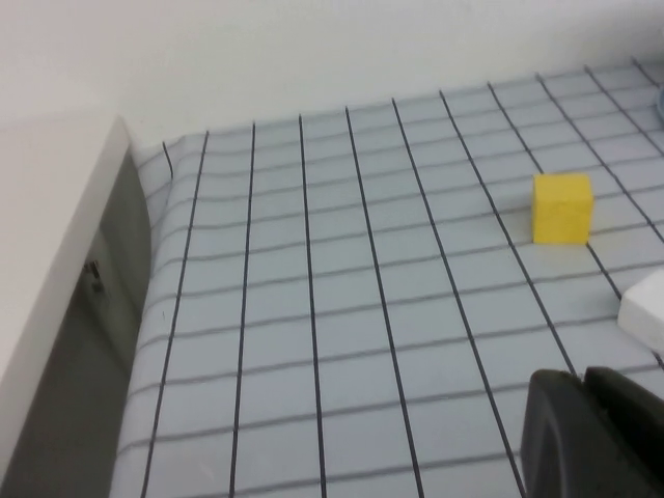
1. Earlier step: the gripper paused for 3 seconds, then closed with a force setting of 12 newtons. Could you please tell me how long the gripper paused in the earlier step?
The gripper paused for 3 seconds.
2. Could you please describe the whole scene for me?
The photo shows a pale surface marked with a grid of dark lines, with a yellow block standing on it towards the right. A white object is partly in view at the right edge, and a dark gripper reaches in at the bottom right. A large object with a pale top and a grey side runs along the left.
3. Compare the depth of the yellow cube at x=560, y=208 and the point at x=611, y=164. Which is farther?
The point at x=611, y=164 is farther.
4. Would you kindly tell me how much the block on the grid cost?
I can't tell from the photo.
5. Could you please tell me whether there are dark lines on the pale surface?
Yes, dark lines cross the pale surface.
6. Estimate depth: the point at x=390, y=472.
Around 33.8 centimeters.
